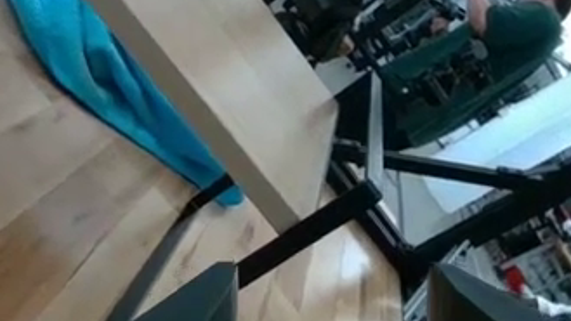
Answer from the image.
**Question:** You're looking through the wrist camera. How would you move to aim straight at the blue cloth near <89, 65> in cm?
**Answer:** left: 16.9 centimetres; up: 0.1 centimetres

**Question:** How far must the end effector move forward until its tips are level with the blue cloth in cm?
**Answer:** approximately 34.6 centimetres

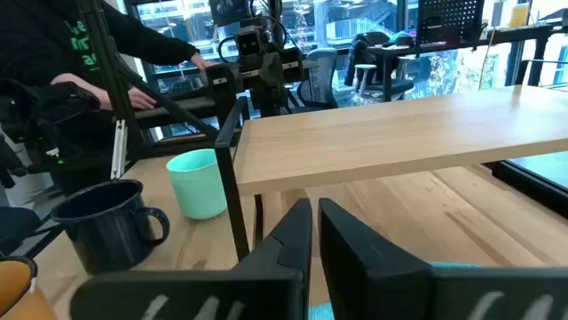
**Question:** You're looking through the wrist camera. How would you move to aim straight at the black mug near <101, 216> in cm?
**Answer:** left: 22.7 centimetres; down: 12.0 centimetres

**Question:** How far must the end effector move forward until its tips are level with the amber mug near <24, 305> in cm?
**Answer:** approximately 6.5 centimetres

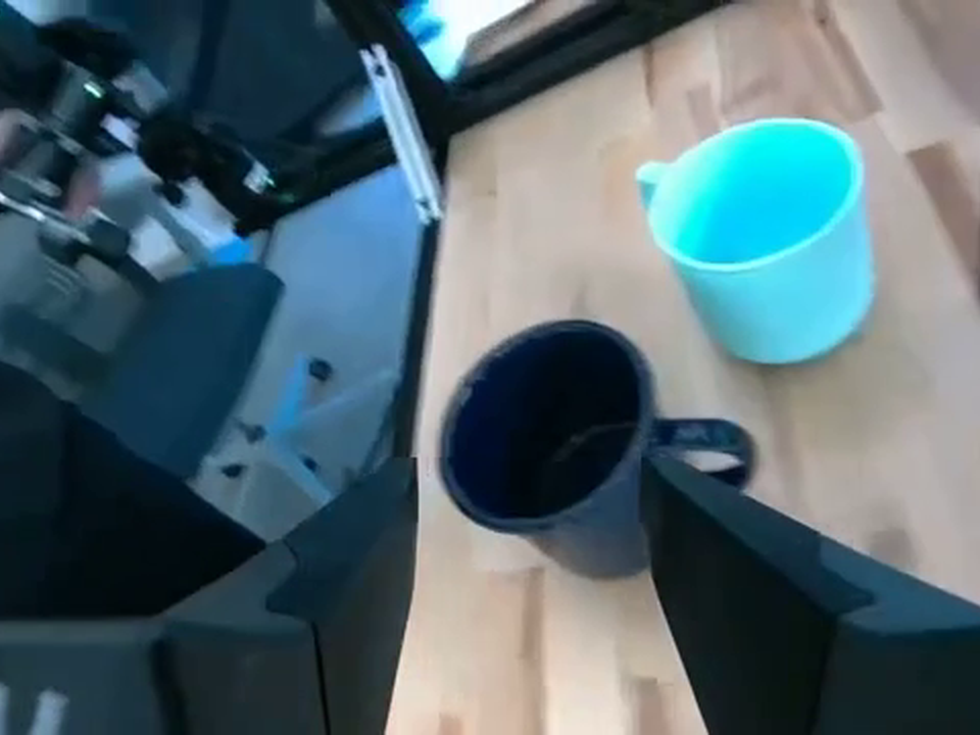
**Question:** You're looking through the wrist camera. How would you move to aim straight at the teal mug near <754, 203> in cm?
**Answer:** right: 12.9 centimetres; up: 1.7 centimetres

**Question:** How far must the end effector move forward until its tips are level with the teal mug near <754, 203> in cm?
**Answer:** approximately 24.2 centimetres

